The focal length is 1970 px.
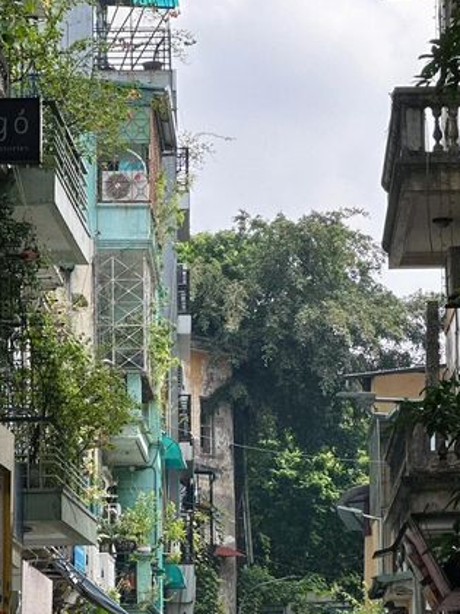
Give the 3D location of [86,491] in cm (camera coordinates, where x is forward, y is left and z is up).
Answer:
(3330, 242, -312)

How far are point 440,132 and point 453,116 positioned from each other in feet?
0.81

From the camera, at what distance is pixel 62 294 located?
38.7 m

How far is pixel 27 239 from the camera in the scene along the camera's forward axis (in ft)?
80.3

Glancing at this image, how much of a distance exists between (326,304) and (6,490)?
55.8 meters

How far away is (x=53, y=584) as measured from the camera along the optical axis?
35.7m

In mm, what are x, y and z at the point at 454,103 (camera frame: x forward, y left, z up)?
(20047, -2292, 2077)

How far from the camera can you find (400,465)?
26.9 meters

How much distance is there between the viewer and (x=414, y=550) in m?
25.7

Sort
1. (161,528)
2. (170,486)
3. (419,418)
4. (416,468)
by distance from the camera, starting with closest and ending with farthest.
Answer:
(419,418) → (416,468) → (161,528) → (170,486)

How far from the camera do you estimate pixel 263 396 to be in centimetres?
7964

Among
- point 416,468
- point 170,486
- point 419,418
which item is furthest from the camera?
point 170,486

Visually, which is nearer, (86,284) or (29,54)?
(29,54)

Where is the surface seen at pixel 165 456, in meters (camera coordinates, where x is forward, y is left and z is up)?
(60.25, 1.96, -4.58)

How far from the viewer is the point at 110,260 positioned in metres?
48.9

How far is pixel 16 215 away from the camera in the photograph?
26.6 m

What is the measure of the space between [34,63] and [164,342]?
24.4 meters

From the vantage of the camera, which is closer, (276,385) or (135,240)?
(135,240)

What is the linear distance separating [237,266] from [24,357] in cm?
5051

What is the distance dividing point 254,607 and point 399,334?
12.3 metres

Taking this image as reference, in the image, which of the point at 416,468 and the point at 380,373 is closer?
the point at 416,468

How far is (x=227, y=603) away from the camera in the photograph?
7644cm

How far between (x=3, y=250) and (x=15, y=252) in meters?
0.14
